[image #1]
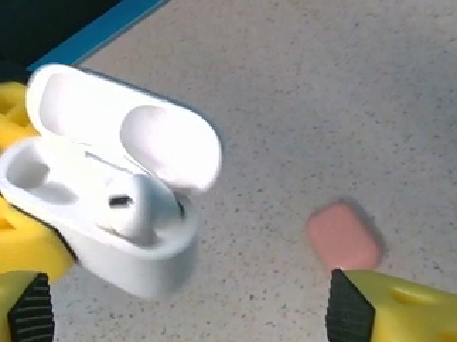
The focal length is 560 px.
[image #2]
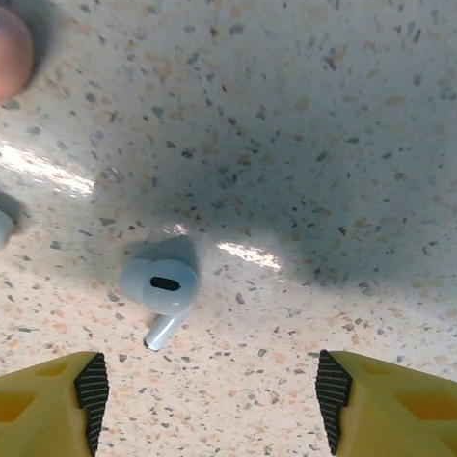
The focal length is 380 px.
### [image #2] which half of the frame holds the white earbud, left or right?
left

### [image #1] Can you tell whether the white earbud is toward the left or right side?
left

